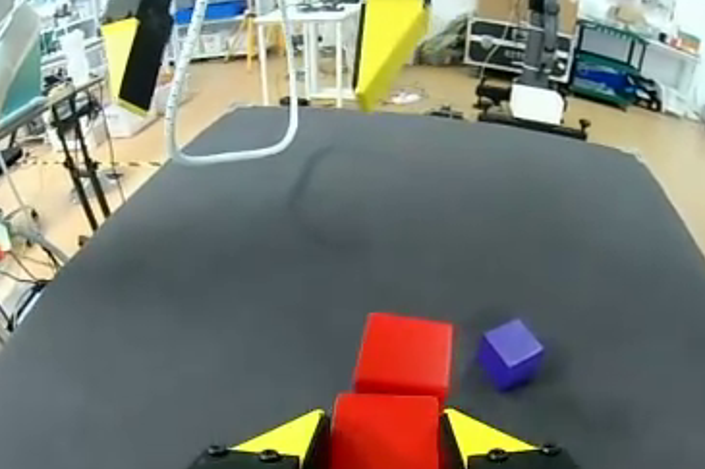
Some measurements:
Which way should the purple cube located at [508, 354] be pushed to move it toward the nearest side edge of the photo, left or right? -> right
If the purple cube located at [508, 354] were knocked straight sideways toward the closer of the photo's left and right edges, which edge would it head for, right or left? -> right
